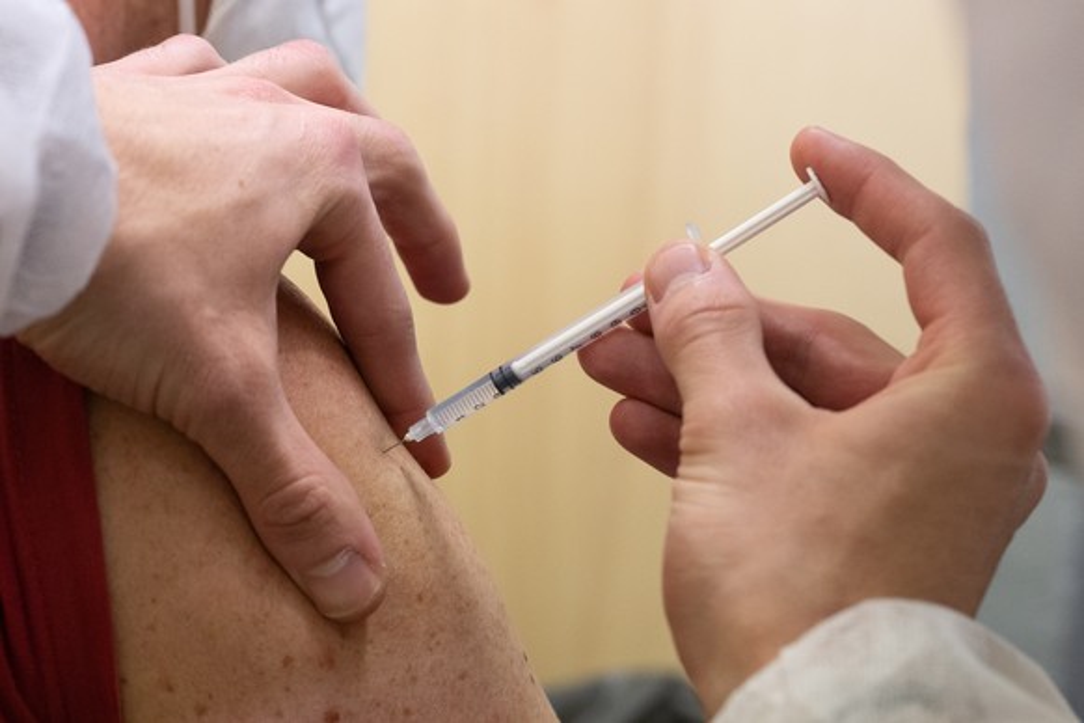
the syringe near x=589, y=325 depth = 33.6 cm
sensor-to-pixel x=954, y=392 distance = 28.9 cm
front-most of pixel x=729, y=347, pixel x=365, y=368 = pixel x=729, y=347
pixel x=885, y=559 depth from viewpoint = 28.2 cm
